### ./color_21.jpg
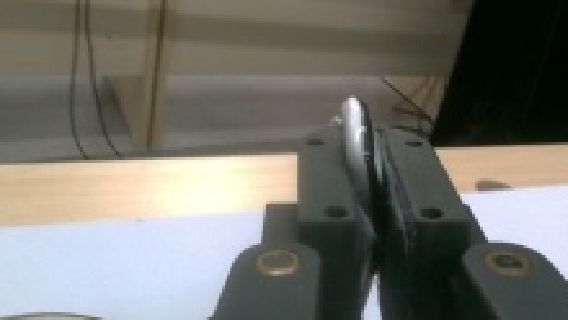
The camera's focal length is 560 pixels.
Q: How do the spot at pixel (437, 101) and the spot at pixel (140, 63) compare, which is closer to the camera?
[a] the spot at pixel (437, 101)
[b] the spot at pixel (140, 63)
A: b
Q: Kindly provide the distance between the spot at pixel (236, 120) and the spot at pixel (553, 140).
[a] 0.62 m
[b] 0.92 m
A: b
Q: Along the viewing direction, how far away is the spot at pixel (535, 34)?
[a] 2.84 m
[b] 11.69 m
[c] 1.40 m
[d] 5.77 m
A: c
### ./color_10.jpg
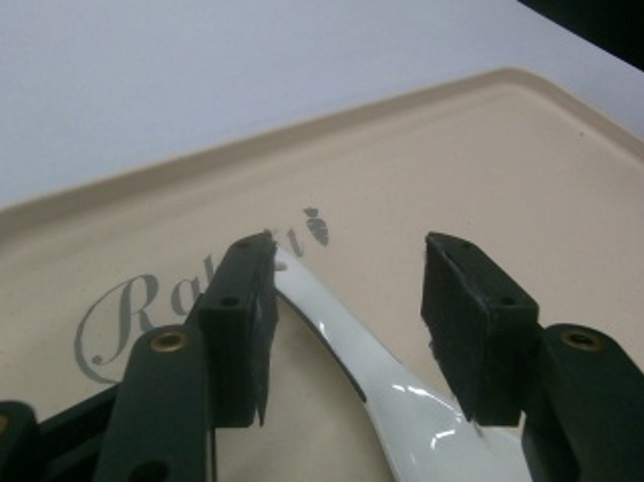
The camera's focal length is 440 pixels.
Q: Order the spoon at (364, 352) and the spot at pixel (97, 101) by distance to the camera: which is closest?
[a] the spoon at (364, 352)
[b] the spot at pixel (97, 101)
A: a
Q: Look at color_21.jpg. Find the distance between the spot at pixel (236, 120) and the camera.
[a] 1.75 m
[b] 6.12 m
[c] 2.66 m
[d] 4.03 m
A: a
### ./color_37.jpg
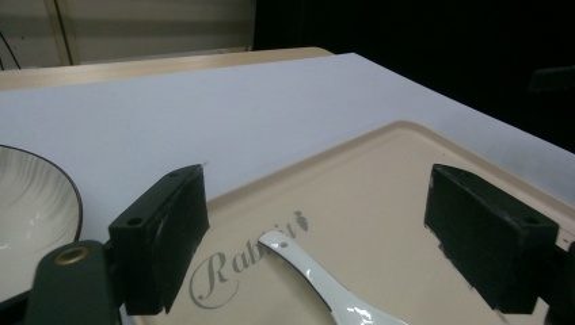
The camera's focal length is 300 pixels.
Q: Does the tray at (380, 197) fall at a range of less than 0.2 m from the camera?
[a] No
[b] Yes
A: a
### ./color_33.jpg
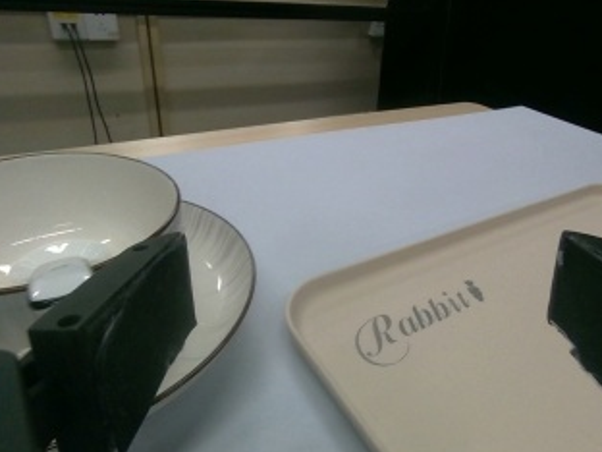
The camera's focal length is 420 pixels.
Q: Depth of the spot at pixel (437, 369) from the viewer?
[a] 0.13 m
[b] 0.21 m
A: b
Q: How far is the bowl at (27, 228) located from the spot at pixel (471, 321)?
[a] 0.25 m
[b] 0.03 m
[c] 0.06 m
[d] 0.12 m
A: a
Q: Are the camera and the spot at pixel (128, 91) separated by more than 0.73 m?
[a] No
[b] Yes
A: b
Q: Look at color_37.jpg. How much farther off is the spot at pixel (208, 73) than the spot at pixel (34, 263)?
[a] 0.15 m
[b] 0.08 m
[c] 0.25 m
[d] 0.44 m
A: c
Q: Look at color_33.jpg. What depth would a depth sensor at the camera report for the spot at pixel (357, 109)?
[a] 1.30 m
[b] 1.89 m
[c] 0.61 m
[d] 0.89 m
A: b
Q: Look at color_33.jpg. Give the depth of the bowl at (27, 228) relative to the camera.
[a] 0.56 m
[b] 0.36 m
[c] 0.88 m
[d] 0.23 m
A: d
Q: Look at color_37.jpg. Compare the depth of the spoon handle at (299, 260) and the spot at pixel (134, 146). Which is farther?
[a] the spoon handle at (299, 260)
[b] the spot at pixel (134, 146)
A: b
